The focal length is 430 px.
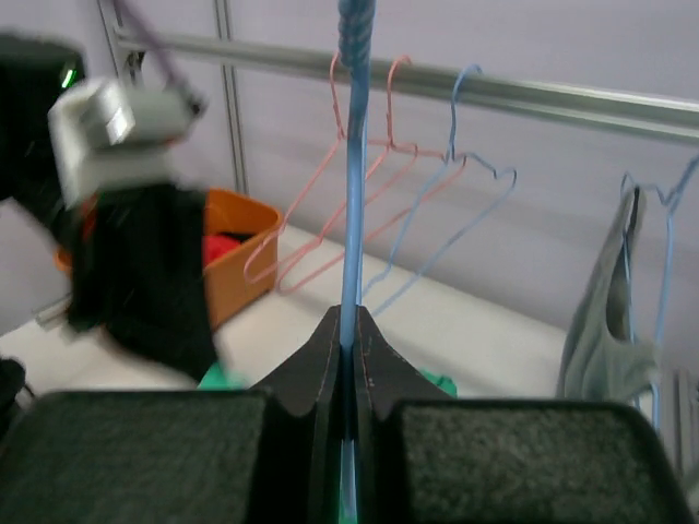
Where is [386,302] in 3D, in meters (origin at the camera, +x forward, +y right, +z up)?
(0.931, 0.077, -0.077)

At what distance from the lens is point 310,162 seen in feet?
3.530

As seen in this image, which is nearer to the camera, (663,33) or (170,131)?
(170,131)

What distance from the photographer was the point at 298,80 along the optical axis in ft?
3.225

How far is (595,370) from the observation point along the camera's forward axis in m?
0.543

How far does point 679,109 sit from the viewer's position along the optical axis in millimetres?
359

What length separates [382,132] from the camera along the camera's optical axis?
920 millimetres

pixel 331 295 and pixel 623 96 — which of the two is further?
pixel 331 295

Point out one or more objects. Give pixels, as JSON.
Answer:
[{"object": "blue hanger", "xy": [350, 218]}]

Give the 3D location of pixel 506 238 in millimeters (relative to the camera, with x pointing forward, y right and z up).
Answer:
(874, 320, 60)

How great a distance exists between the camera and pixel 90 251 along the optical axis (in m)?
0.233

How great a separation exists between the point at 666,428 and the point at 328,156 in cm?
83.5

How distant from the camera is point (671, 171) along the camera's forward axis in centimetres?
67.1

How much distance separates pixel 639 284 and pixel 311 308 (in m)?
0.626

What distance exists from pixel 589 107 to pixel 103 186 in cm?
40.8

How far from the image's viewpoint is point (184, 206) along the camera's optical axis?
24.7cm

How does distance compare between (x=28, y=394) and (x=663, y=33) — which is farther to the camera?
(x=28, y=394)

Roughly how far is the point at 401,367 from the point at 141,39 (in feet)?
2.672
